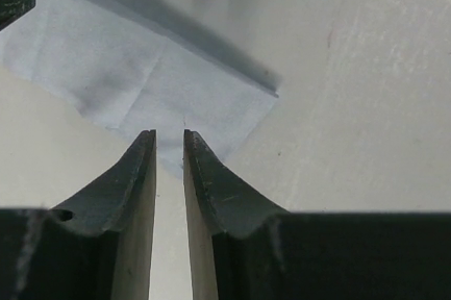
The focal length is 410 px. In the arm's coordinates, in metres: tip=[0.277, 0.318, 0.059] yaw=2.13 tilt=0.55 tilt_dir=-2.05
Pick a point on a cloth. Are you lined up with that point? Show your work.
Cloth: at (131, 77)
Spot straight below the gripper: (199, 92)
Offset right in the image ≈ -0.033 m
Offset up in the image ≈ 0.003 m
Image right, in the arm's axes = (cos(yaw), sin(yaw)) = (cos(2.13), sin(2.13)) = (-0.531, 0.848)
Image up, in the arm's axes = (-sin(yaw), cos(yaw)) = (-0.848, -0.531)
Move = offset right * image right + offset up * image up = -0.033 * (-0.531, 0.848) + 0.003 * (-0.848, -0.531) = (0.015, -0.030) m
Goal = tip + move = (0.277, 0.318) + (0.015, -0.030) = (0.292, 0.288) m
Length of the move = sqrt(0.015^2 + (-0.030)^2) = 0.034 m
Lined up (within 0.02 m)? 0.034 >= 0.02, so no
